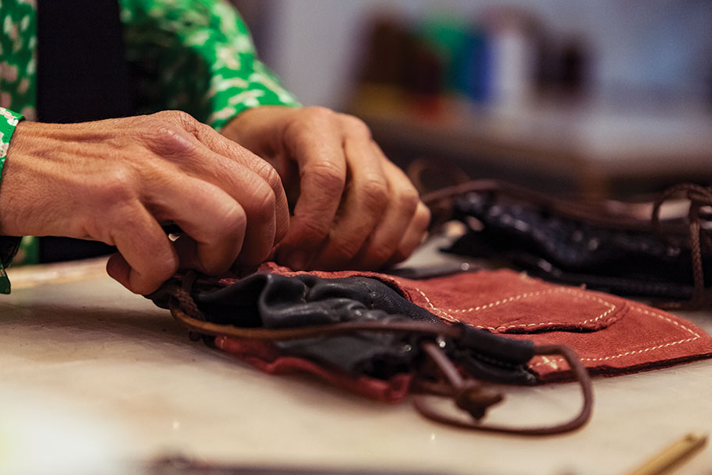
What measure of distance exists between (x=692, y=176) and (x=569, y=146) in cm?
56

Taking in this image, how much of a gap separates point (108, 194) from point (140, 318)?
0.12 metres

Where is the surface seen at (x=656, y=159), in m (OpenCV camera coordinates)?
(0.84, -0.22, 2.24)

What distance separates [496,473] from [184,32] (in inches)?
30.4

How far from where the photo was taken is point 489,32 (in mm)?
2798

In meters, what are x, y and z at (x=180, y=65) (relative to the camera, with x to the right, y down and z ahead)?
(-0.22, -0.21, 0.97)

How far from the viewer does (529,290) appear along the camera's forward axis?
620mm

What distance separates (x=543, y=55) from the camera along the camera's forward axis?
10.2ft

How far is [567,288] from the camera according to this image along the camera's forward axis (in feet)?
2.07

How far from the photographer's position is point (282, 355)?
0.44 meters

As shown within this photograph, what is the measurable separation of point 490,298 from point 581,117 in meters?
2.03

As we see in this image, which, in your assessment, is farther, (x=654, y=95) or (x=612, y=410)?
(x=654, y=95)

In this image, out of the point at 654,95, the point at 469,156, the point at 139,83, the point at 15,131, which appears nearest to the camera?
the point at 15,131

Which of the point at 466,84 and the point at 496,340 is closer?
the point at 496,340

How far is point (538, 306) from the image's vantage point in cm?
58

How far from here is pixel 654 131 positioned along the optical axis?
2.41 metres

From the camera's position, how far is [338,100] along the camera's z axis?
2.88m

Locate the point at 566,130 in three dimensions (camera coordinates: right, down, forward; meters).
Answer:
(0.57, -0.29, 2.19)

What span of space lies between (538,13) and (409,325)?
299 cm

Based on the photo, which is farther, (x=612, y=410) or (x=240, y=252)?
(x=240, y=252)

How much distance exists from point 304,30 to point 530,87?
35.3 inches

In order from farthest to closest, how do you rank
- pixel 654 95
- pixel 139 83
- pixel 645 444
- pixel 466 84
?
pixel 654 95 > pixel 466 84 > pixel 139 83 > pixel 645 444

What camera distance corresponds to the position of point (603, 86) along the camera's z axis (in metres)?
3.33
